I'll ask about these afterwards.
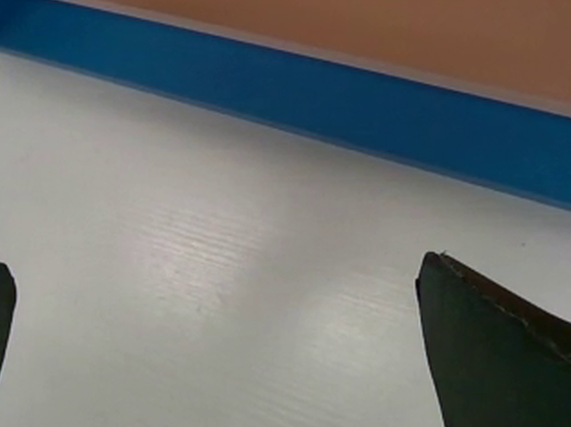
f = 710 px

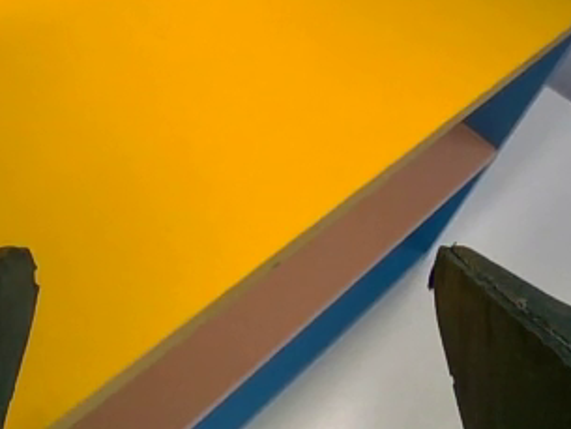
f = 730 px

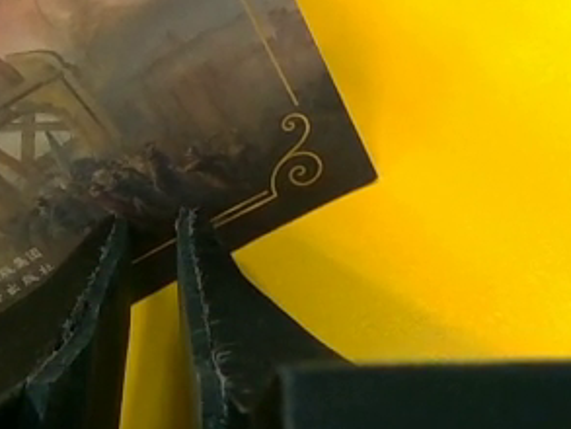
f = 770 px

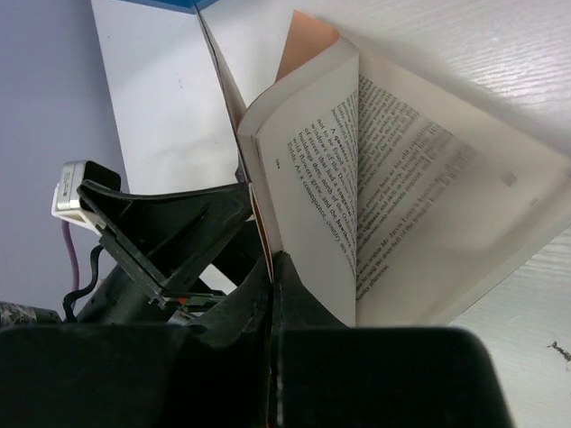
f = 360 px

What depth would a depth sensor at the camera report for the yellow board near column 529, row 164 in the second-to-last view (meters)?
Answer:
0.138 m.
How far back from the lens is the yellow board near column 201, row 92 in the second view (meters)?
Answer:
0.301 m.
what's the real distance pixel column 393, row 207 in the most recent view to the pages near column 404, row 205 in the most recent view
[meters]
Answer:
0.008 m.
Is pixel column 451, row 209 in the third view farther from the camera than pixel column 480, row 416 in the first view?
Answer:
Yes.
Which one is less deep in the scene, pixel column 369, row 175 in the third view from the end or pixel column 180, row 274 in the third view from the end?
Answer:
Pixel column 180, row 274 in the third view from the end.
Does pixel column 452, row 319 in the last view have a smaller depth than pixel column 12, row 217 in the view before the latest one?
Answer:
No.
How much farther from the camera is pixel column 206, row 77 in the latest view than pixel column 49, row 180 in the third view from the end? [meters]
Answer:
0.125 m.
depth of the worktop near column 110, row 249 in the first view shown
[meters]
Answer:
0.479 m.
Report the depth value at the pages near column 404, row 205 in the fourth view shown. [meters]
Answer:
0.238 m.
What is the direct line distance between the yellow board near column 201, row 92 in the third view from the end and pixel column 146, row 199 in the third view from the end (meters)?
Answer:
0.063 m.
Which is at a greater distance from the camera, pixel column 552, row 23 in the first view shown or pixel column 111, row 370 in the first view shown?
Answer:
Pixel column 111, row 370 in the first view shown.
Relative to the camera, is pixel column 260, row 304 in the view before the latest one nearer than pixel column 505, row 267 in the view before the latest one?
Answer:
Yes.
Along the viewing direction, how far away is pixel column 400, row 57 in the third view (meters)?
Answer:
0.159 m.
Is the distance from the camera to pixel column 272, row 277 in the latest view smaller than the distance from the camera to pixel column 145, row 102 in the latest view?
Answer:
Yes.
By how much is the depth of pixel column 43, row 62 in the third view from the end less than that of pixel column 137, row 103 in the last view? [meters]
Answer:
0.213 m.
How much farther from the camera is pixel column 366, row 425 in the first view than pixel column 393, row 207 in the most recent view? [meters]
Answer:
0.163 m.
